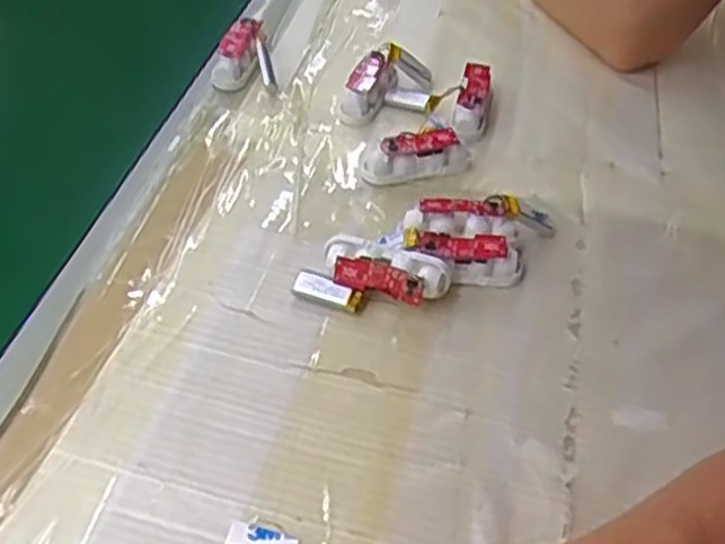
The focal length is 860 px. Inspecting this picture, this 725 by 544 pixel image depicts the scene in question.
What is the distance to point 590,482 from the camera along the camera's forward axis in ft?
1.176

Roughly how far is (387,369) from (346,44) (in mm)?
262

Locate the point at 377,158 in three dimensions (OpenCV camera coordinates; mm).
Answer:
(8, -63, 476)

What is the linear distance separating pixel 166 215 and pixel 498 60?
0.241 m

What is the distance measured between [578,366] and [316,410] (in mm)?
125

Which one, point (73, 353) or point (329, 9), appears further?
point (329, 9)

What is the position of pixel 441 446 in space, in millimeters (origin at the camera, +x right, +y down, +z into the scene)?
(34, 75, 371)

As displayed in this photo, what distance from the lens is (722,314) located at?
0.424 metres

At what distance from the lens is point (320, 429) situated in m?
0.374

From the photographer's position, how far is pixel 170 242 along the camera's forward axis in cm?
44.5

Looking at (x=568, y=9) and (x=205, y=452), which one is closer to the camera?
(x=205, y=452)

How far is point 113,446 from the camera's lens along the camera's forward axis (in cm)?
36.5

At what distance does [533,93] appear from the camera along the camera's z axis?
1.770ft

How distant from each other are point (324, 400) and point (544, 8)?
14.48 inches

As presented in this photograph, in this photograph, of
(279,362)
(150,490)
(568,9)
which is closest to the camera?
(150,490)

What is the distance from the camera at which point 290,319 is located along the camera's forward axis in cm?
41.5

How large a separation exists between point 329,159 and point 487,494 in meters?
0.219

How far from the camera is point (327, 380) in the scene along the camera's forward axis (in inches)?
15.42

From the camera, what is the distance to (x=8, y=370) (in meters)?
0.389

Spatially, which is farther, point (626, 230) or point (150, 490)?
point (626, 230)

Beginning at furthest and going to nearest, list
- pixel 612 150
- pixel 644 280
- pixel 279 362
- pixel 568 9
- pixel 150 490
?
pixel 568 9, pixel 612 150, pixel 644 280, pixel 279 362, pixel 150 490

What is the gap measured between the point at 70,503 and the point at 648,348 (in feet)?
0.875

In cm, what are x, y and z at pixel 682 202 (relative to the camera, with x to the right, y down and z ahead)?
(18.0, -3.9, 47.7)
